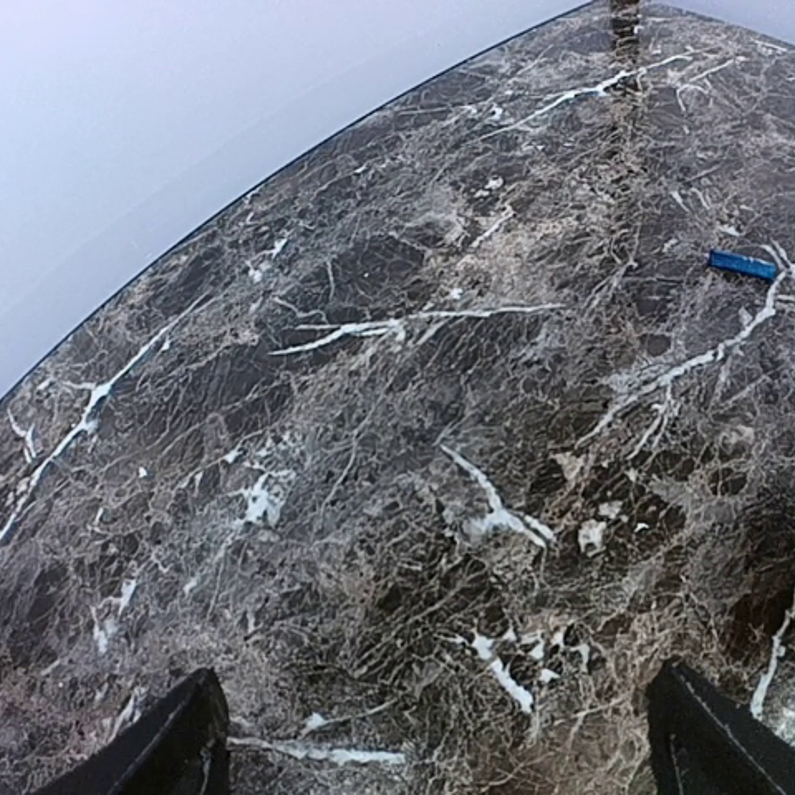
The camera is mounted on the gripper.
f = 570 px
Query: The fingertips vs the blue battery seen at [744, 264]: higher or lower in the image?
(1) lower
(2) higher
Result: (1)
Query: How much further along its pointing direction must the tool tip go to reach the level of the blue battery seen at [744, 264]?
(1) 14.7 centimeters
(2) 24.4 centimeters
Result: (2)
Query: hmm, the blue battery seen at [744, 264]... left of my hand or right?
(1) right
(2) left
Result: (1)
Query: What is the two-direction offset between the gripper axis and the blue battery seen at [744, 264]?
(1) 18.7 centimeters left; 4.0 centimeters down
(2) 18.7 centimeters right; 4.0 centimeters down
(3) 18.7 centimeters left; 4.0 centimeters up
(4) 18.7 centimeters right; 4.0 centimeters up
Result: (4)
